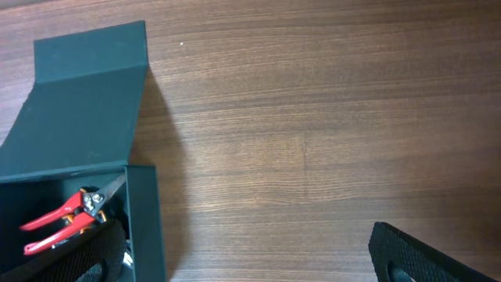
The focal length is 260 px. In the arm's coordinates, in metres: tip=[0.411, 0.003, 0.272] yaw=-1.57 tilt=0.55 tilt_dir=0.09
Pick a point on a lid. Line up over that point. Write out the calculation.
Lid: pixel (72, 132)
Going straight down, the gripper lands at: (259, 186)
Error right in the image ≈ -0.262 m
Error up in the image ≈ 0.074 m
Image right, in the arm's axes = (cos(yaw), sin(yaw)) = (cos(-1.57), sin(-1.57)) = (0.001, -1.000)
Image up, in the arm's axes = (-sin(yaw), cos(yaw)) = (1.000, 0.001)
Move = error right × image right + error up × image up = -0.262 × (0.001, -1.000) + 0.074 × (1.000, 0.001) = (0.074, 0.262) m
New position = tip + move = (0.411, 0.003) + (0.074, 0.262) = (0.485, 0.265) m
Distance to move = √(0.074² + 0.262²) = 0.272 m
Lined up before the move (within 0.02 m)? 0.272 ≥ 0.02, so no
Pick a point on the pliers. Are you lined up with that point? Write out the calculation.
Pliers: pixel (88, 202)
Going straight down, the gripper lands at: (259, 186)
Error right in the image ≈ -0.241 m
Error up in the image ≈ -0.024 m
Image right, in the arm's axes = (cos(yaw), sin(yaw)) = (cos(-1.57), sin(-1.57)) = (0.001, -1.000)
Image up, in the arm's axes = (-sin(yaw), cos(yaw)) = (1.000, 0.001)
Move = error right × image right + error up × image up = -0.241 × (0.001, -1.000) + (-0.024) × (1.000, 0.001) = (-0.024, 0.241) m
New position = tip + move = (0.411, 0.003) + (-0.024, 0.241) = (0.387, 0.244) m
Distance to move = √((-0.024)² + 0.241²) = 0.242 m
Lined up (within 0.02 m)? 0.242 ≥ 0.02, so no
